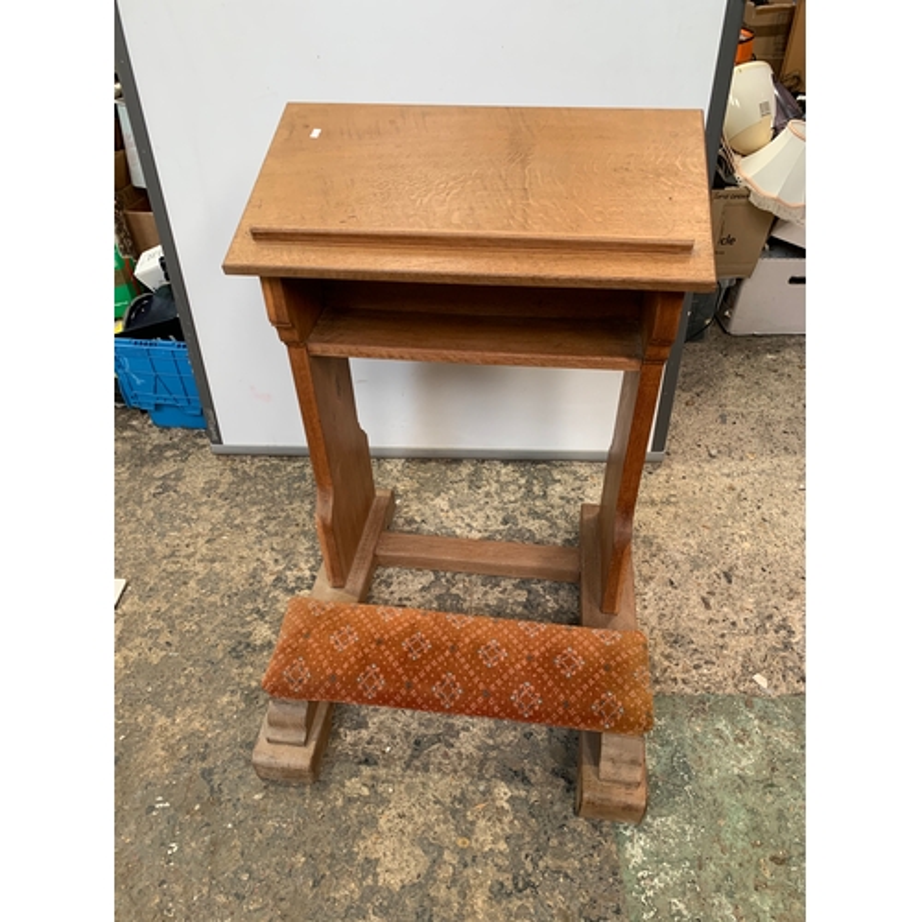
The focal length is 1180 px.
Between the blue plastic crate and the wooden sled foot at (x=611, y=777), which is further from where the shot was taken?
blue plastic crate

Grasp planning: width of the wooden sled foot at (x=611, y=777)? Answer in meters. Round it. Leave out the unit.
0.1

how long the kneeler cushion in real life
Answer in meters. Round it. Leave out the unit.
0.5

